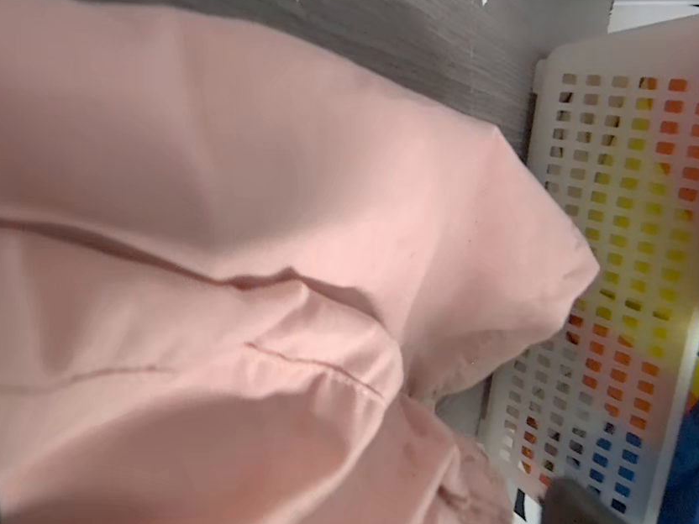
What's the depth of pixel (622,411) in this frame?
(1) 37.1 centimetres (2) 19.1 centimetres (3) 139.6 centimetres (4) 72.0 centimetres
1
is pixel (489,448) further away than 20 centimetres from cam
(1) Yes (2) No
1
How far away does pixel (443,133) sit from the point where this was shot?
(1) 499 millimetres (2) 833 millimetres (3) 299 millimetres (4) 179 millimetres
4
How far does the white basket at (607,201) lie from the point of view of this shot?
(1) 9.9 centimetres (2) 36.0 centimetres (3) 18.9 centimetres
2
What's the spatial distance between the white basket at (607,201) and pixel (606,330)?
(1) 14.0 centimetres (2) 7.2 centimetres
2
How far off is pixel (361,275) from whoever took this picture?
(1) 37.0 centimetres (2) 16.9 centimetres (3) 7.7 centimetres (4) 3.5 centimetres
2
